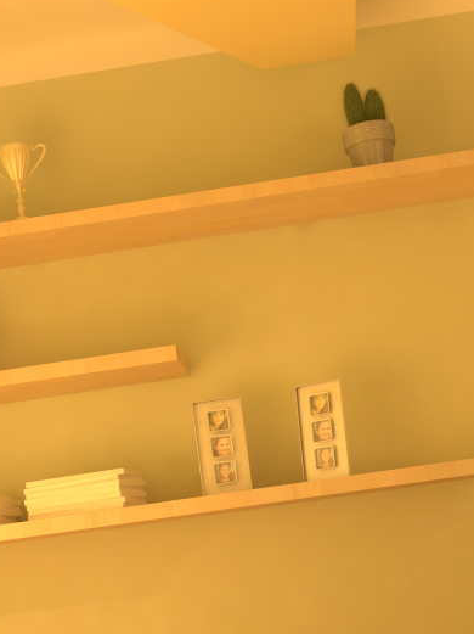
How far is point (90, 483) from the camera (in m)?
2.933
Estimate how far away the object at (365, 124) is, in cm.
298.6
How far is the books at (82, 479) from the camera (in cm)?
292.9
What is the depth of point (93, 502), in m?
2.905
